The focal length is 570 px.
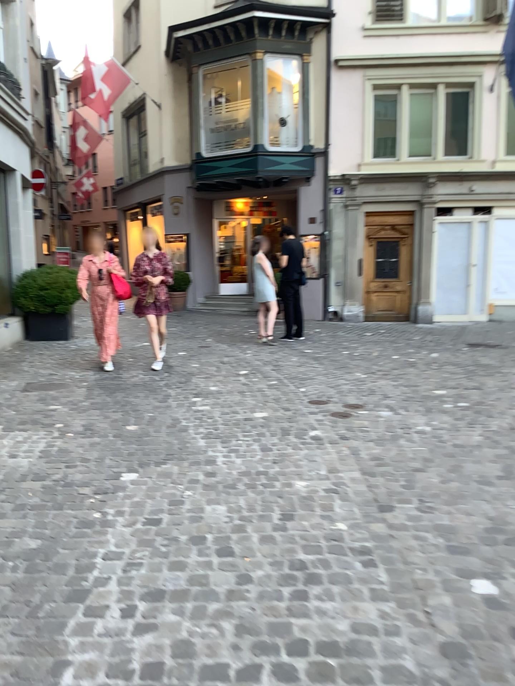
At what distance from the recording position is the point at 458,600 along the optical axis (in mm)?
2184

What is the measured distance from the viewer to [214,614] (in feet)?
6.91

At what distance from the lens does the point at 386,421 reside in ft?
15.1

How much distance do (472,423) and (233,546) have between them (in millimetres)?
2608

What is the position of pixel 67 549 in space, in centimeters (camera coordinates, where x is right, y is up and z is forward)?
(-85, -96, 254)

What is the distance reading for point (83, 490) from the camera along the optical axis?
125 inches

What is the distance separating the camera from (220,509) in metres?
2.98

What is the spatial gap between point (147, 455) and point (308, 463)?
1.06 metres

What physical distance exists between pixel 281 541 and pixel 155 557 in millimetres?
582

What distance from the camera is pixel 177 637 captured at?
1.97 meters

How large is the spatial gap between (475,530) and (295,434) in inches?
68.0

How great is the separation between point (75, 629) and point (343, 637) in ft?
3.09

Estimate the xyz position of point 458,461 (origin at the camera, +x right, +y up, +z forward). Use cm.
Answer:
(130, -81, 366)

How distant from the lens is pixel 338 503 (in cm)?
306

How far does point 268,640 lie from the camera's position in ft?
6.44

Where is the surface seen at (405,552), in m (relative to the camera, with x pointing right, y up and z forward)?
(0.67, -0.97, 2.55)

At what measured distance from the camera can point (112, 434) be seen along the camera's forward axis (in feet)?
13.8
